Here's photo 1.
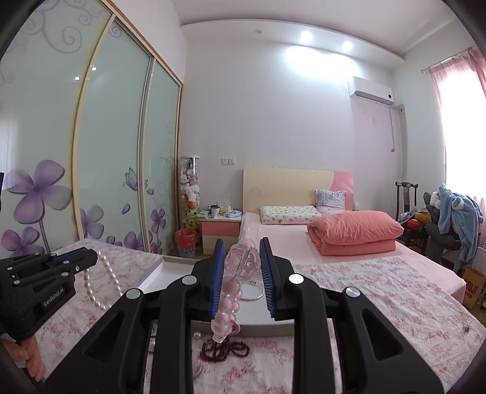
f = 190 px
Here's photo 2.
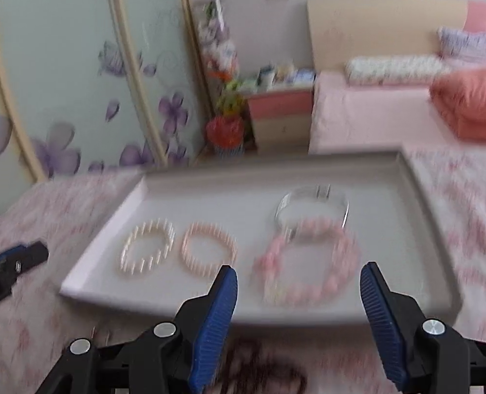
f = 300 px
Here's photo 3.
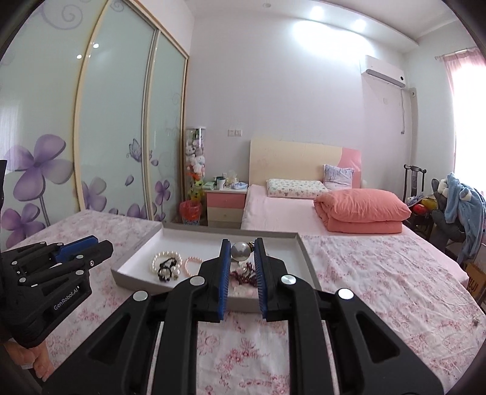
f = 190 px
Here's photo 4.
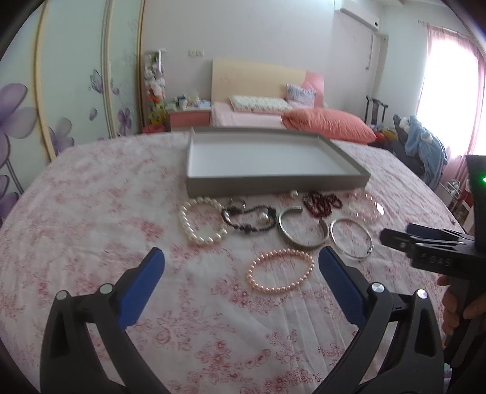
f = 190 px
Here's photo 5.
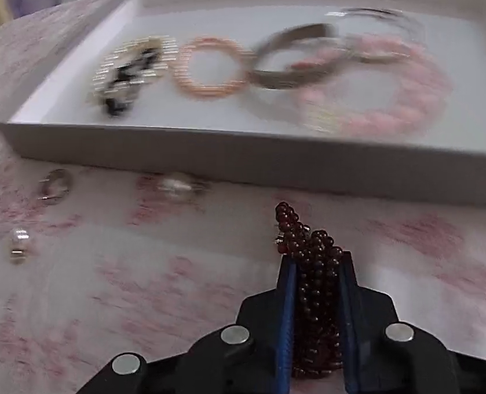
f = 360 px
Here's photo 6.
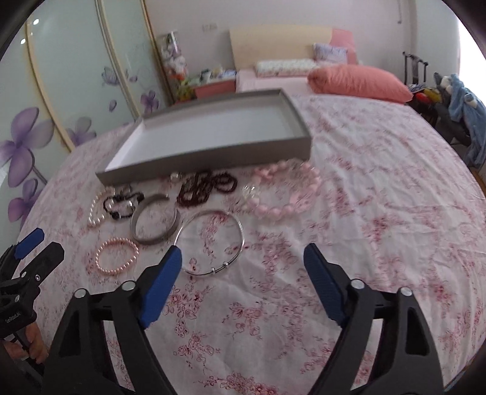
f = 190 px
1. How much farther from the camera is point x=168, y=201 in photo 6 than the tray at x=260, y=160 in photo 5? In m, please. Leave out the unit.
0.07
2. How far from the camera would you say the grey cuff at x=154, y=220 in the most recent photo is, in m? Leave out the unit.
0.19
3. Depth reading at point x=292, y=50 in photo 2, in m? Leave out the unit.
2.00
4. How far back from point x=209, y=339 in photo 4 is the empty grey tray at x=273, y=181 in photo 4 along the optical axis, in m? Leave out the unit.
0.14
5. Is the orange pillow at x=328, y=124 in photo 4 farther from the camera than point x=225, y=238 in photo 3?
Yes.
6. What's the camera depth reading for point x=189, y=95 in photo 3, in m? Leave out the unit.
2.14
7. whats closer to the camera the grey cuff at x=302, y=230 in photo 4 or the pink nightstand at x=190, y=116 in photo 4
grey cuff
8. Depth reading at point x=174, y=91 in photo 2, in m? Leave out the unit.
1.88
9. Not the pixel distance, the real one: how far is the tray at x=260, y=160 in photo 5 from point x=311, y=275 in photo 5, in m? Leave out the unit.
0.05
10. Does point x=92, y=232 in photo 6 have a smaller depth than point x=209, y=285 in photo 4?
No.
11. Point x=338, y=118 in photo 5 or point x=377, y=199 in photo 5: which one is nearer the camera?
point x=377, y=199 in photo 5
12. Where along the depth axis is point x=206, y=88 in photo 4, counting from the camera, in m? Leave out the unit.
1.94
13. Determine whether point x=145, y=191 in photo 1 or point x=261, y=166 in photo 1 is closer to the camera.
point x=145, y=191 in photo 1
